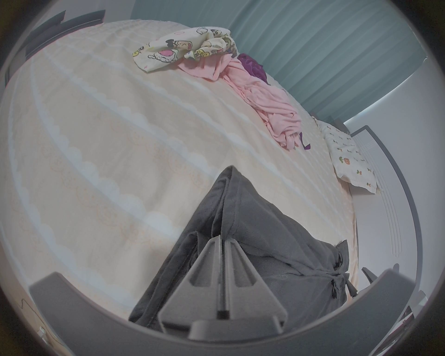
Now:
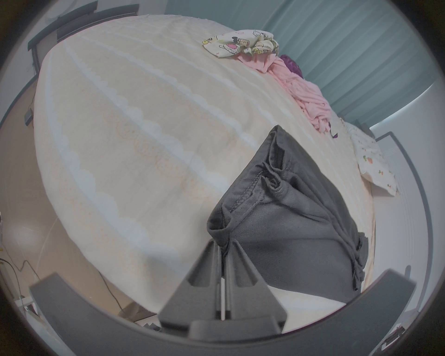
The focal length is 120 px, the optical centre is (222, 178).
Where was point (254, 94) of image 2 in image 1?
[182, 125]
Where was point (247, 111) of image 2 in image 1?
[158, 168]
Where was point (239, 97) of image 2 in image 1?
[151, 143]
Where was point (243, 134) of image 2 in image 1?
[147, 218]
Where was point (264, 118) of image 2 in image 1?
[190, 169]
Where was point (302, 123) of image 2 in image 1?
[261, 148]
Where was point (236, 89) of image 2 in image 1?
[149, 128]
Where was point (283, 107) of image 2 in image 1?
[233, 132]
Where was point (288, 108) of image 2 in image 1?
[242, 130]
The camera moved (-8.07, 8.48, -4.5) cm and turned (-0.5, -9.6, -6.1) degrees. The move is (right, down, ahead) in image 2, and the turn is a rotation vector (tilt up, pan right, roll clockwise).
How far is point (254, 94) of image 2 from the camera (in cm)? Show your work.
Match in image 1: (182, 125)
Lens distortion: too large to triangulate
Estimated depth ≈ 19.6 cm
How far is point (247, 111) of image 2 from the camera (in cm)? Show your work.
Match in image 1: (158, 168)
Lens distortion: too large to triangulate
Estimated depth ≈ 16.7 cm
